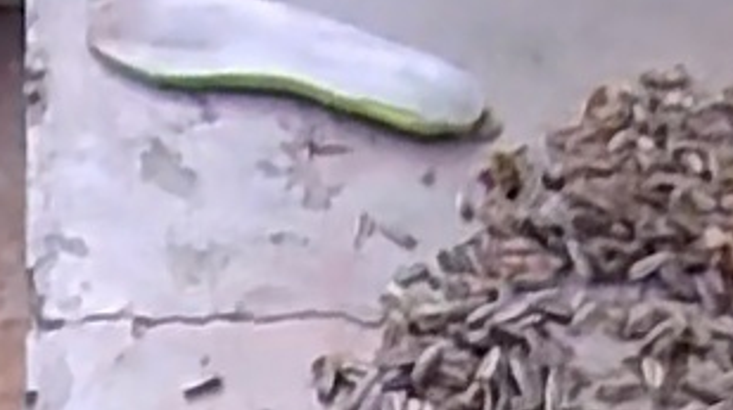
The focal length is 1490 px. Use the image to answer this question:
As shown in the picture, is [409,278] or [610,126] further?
[610,126]

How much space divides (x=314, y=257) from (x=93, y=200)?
0.119 metres

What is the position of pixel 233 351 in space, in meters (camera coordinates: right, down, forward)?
(-0.060, 0.066, 0.670)

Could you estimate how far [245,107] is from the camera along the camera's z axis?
79.1cm

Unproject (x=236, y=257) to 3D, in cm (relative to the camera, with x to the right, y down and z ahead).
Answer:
(-6.2, 2.5, 71.3)

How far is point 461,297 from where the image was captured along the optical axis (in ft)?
2.261

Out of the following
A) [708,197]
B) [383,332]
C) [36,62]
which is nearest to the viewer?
[383,332]

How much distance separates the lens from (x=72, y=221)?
2.397 feet

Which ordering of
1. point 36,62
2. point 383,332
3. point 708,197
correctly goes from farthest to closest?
1. point 36,62
2. point 708,197
3. point 383,332

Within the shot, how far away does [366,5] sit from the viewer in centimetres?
92.1

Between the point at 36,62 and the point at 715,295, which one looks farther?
the point at 36,62

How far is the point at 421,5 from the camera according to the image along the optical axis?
91.1 cm

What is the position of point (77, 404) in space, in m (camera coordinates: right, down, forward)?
(-0.127, 0.088, 0.648)

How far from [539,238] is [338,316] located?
10.3 centimetres

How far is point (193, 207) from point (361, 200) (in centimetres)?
8.3

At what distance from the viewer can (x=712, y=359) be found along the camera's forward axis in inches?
26.14

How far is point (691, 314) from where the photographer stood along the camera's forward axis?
0.686 m

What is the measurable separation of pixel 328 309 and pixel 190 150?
13.2 cm

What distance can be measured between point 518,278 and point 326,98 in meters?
0.152

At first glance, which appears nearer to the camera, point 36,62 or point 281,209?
point 281,209

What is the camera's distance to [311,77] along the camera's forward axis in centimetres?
78.5

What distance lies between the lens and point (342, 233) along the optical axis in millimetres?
728

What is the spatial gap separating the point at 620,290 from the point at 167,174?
23.2 centimetres
